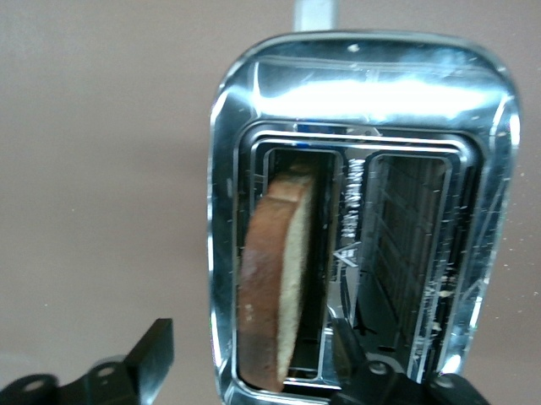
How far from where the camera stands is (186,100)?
335 millimetres

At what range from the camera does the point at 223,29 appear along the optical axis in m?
0.313

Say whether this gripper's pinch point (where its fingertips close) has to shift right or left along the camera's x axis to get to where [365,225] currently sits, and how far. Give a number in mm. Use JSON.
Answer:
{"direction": "right", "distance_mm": 58}

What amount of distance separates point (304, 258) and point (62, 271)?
14.63 inches

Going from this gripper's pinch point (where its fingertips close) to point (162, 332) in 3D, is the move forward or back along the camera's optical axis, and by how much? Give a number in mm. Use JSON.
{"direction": "back", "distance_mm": 24}

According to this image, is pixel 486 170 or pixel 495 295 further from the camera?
pixel 495 295

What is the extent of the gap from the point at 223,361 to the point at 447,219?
0.151 meters

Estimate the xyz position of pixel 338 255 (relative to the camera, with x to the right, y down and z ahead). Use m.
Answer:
(0.034, 0.026, 0.173)

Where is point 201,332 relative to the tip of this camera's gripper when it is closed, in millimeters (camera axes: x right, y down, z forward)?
(-81, 98, 250)

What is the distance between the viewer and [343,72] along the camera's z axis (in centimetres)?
14.6

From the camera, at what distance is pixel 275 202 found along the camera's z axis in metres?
0.152

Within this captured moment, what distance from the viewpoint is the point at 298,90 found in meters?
0.150

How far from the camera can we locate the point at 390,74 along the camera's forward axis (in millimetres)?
144

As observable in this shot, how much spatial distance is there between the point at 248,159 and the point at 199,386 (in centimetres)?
39.6

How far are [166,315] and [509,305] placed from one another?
0.403m

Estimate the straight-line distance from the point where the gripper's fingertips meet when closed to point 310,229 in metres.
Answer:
0.061

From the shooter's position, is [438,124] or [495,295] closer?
[438,124]

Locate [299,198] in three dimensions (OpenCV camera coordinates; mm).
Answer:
(13, -4, 159)

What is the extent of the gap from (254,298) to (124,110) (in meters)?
0.292

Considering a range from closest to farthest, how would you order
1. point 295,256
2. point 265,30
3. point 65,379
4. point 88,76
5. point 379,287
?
point 295,256 → point 379,287 → point 265,30 → point 88,76 → point 65,379

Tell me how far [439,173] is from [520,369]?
0.370 metres

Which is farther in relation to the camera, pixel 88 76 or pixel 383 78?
pixel 88 76

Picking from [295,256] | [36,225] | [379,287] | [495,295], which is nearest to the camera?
[295,256]

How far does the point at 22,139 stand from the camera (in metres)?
0.365

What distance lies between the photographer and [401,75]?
0.144 m

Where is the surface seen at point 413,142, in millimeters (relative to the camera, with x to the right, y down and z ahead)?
(65, -30, 151)

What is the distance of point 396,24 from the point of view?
0.977 ft
